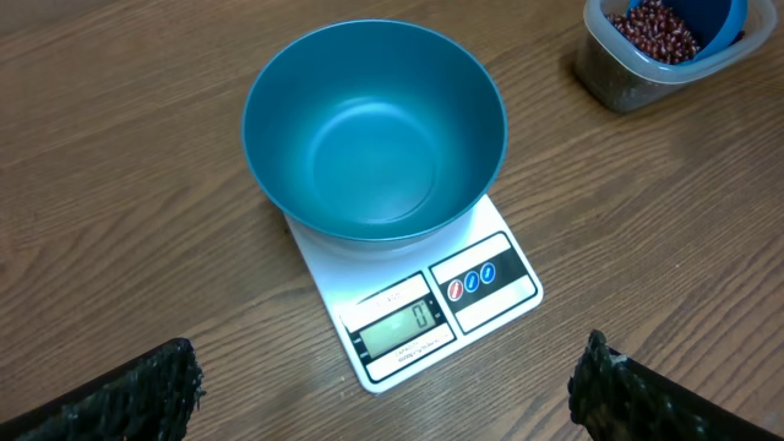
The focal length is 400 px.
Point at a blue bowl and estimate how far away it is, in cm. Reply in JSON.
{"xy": [376, 130], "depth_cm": 31.8}
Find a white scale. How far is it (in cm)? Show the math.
Pixel: (420, 295)
Opposite edges: (327, 309), (506, 225)
Span in the image = √((506 - 327)² + (309 - 225)²) = 198 px
Real span ≈ 15.0 cm
Depth = focal length · real span / span in the image = 400 · 15.0 / 198 = 30.3 cm
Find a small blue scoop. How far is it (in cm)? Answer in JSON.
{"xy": [714, 17], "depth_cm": 34.1}
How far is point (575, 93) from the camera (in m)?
0.39
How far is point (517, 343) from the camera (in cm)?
29.8
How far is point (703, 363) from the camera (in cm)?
29.9
